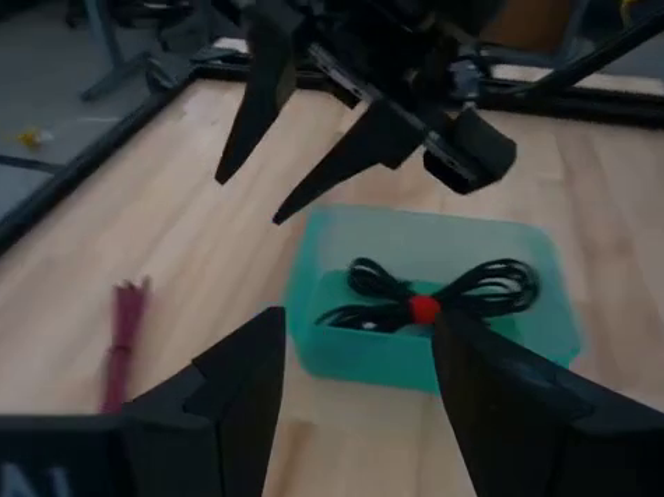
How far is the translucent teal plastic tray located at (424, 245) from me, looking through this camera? about 0.380 m
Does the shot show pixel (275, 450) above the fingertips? no
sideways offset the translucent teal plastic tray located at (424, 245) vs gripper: right by 0.071 m
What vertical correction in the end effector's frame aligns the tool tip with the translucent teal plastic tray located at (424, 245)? down by 0.065 m
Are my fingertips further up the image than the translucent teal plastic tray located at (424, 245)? no
